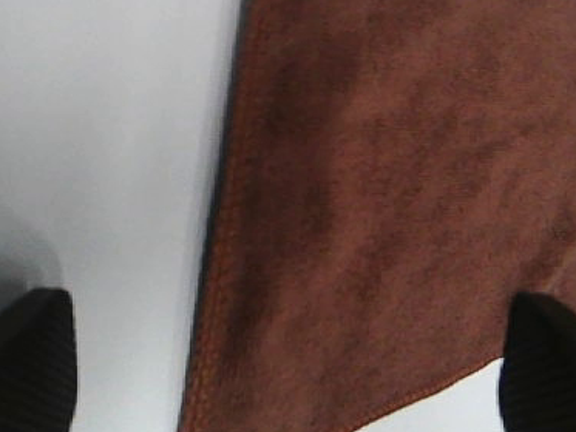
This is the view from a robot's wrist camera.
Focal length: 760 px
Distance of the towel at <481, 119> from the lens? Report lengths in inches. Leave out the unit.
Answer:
8
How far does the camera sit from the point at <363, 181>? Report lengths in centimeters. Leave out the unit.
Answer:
18
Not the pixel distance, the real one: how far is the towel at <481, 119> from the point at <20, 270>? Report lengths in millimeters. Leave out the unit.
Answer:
133
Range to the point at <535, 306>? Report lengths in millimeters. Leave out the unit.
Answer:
113
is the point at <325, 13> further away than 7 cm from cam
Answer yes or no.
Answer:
yes
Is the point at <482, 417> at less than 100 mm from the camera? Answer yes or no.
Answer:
no
